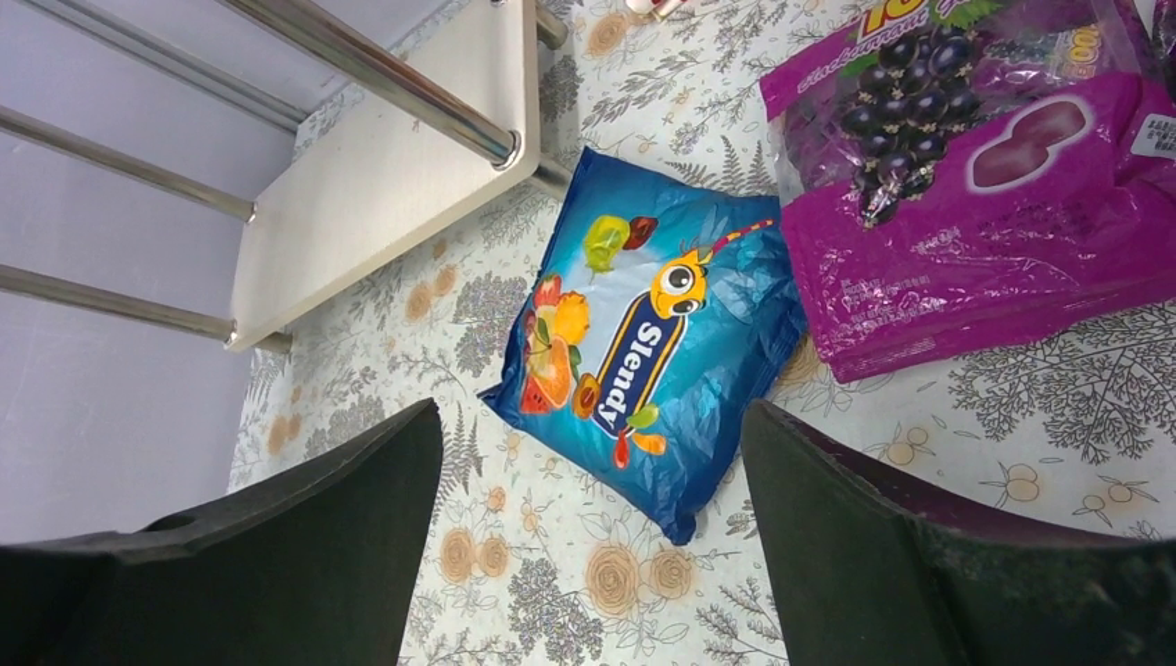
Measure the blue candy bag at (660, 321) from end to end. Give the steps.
Actual span ≈ 18.0 cm
Edges: (598, 477), (713, 192)
Span in pixels = sqrt((713 - 598)^2 + (477 - 192)^2) = 307 px
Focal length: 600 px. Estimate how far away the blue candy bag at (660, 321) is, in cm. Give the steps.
Depth = focal length * actual span / span in pixels = 600 * 18.0 / 307 = 35.2 cm
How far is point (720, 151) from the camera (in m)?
0.38
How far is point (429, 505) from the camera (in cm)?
13.7
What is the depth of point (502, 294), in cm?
48.7
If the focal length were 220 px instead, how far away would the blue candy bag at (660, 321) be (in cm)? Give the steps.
Depth = focal length * actual span / span in pixels = 220 * 18.0 / 307 = 12.9 cm
